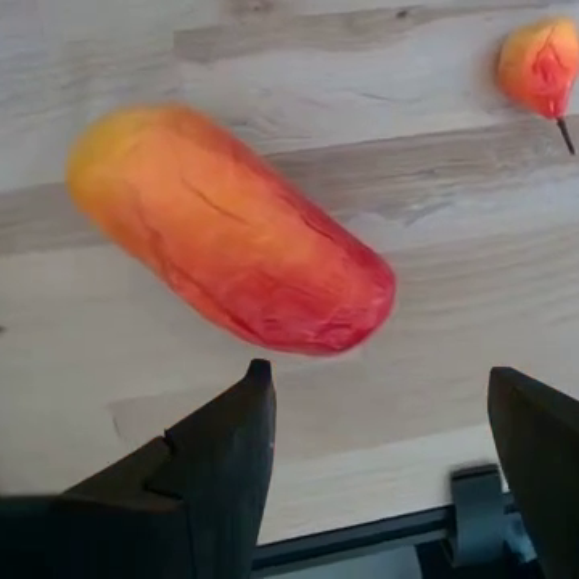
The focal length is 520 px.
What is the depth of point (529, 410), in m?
0.087
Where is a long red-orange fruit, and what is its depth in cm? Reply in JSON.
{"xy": [230, 229], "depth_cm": 15.1}
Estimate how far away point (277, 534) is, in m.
0.244
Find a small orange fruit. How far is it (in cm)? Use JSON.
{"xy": [541, 65], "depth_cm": 18.2}
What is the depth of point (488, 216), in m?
0.219
